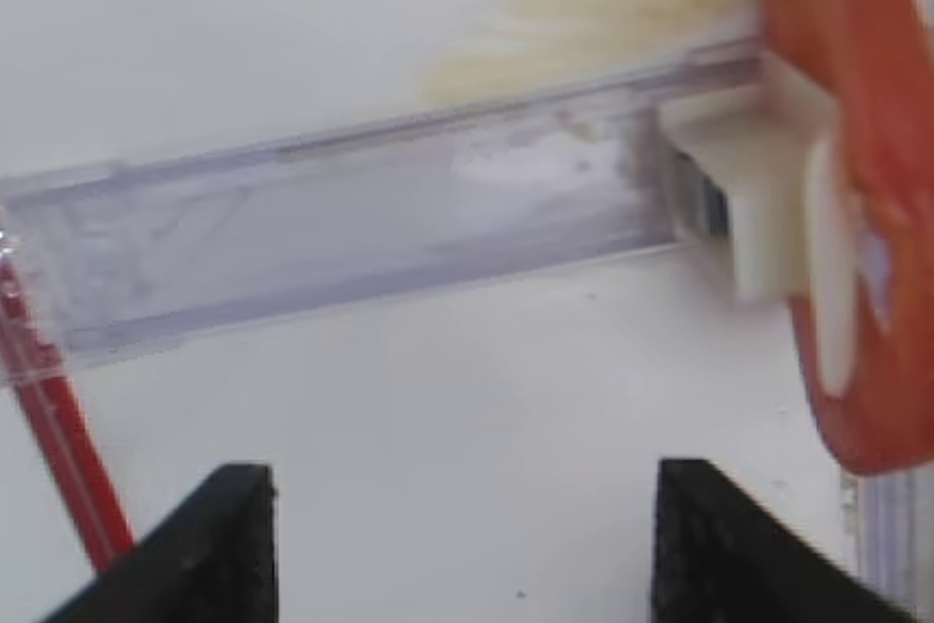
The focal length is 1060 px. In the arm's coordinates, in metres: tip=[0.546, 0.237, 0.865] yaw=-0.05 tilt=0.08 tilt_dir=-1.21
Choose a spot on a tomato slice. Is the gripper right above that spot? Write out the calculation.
Tomato slice: pixel (841, 18)
Spot straight below the gripper: (444, 231)
Error right in the picture ≈ 0.051 m
Error up in the picture ≈ 0.050 m
Picture right, in the arm's axes = (cos(yaw), sin(yaw)) = (cos(-0.05), sin(-0.05)) = (0.999, -0.050)
Picture up, in the arm's axes = (-sin(yaw), cos(yaw)) = (0.050, 0.999)
Move = error right · picture right + error up · picture up = 0.051 · (0.999, -0.050) + 0.050 · (0.050, 0.999) = (0.053, 0.047) m
Goal = tip + move = (0.546, 0.237) + (0.053, 0.047) = (0.599, 0.284) m
Length of the move = √(0.053² + 0.047²) = 0.071 m
Lined up (within 0.02 m)? 0.071 ≥ 0.02, so no
